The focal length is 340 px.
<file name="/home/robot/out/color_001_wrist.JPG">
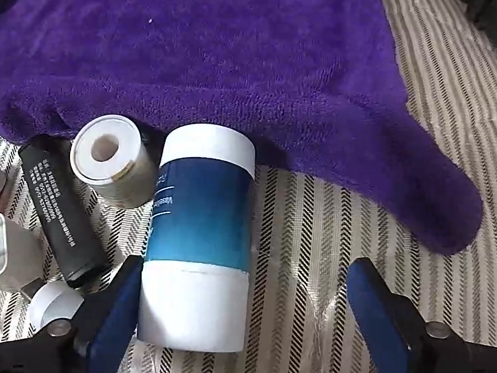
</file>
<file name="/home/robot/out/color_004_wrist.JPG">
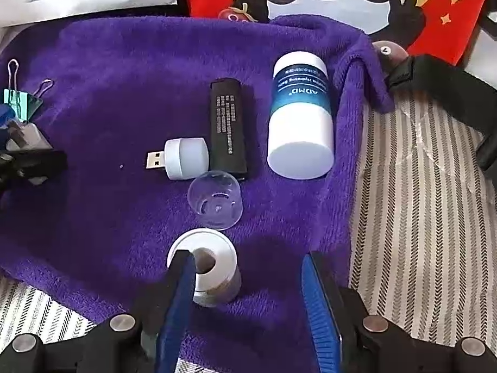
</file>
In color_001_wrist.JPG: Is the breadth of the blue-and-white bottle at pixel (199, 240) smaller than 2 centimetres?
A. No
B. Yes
A
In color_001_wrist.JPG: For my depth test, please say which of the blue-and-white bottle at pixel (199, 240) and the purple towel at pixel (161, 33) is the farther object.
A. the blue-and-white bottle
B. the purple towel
B
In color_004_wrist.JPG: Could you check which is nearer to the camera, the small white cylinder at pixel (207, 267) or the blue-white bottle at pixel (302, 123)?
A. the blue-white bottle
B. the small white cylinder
B
